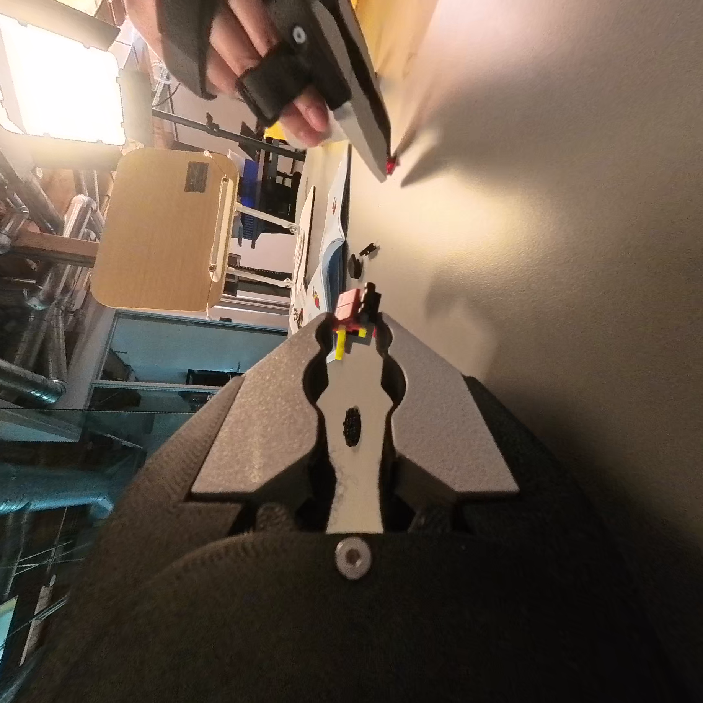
Prompt: Compute the norm of the vector from the pale desk at [566, 258] to the open booklet at [331, 255].
Response: 26.9 cm

Prompt: Range to point [368, 701]?
Response: 3.8 cm

Prompt: Of the two, the open booklet at [331, 255] and point [217, 72], which one is farther back?
Response: the open booklet at [331, 255]

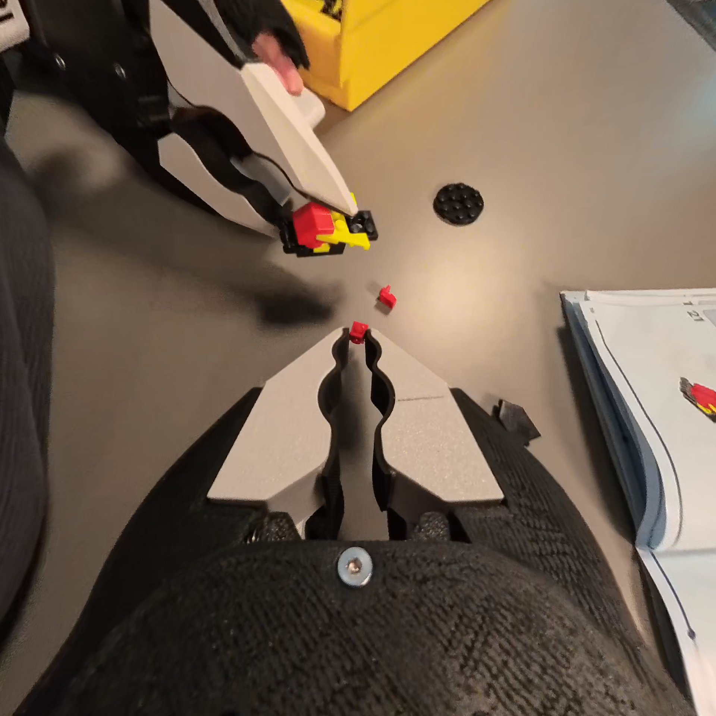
Prompt: Compute the norm of the vector from the open white instruction booklet at [658, 387] to point [465, 147].
Response: 19.6 cm

Prompt: Range to point [577, 359]?
Response: 16.9 cm

Prompt: Of the two, point [235, 150] and point [678, 125], which one is farther back?
Response: point [678, 125]

